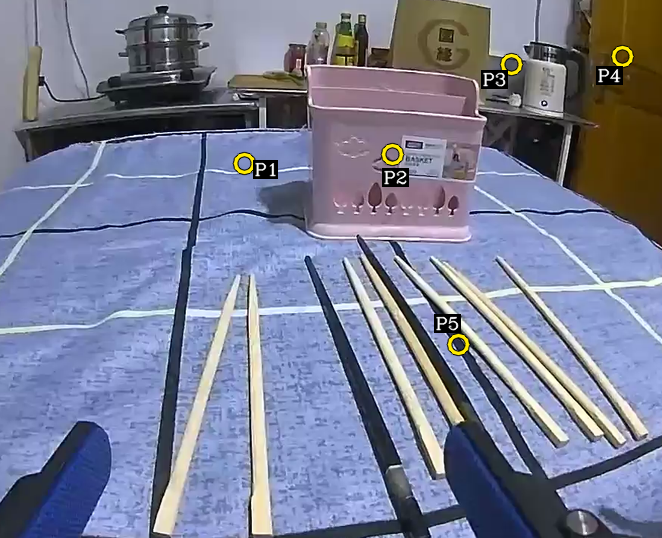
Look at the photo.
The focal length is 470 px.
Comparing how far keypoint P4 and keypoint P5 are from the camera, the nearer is keypoint P5.
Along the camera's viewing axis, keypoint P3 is 147.3 centimetres out.
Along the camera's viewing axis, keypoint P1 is 57.4 centimetres out.
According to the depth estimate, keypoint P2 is 36.5 centimetres from the camera.
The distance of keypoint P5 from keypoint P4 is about 168.1 centimetres.
